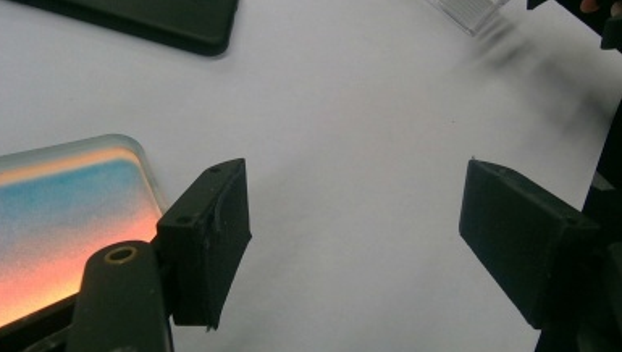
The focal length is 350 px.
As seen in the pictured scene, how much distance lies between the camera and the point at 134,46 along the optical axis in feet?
0.64

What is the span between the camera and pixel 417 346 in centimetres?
16.3

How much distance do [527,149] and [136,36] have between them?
285 millimetres

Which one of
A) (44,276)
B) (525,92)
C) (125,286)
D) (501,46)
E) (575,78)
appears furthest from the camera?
(575,78)

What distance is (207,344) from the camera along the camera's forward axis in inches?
5.32

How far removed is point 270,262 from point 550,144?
26.2 centimetres

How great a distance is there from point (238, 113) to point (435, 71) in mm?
173

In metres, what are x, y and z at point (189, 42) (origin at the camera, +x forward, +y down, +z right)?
(0.201, -0.076, -0.069)

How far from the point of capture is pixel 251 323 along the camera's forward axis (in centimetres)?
14.4

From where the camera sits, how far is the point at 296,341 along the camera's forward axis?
0.480ft

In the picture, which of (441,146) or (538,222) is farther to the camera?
(441,146)

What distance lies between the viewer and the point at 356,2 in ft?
0.96

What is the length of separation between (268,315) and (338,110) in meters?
0.13

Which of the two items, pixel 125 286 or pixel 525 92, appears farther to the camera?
pixel 525 92

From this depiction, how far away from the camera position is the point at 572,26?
43.6 cm

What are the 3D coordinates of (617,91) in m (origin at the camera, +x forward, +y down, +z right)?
(0.388, -0.097, 0.350)

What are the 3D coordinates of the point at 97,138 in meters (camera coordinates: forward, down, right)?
(0.162, -0.017, -0.097)

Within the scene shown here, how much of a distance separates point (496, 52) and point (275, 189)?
283mm

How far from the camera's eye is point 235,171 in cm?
9.6

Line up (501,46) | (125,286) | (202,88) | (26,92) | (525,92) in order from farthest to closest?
(501,46), (525,92), (202,88), (26,92), (125,286)

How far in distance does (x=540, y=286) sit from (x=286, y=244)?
112 mm

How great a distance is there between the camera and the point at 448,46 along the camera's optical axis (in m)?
0.31

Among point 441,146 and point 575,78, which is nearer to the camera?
point 441,146
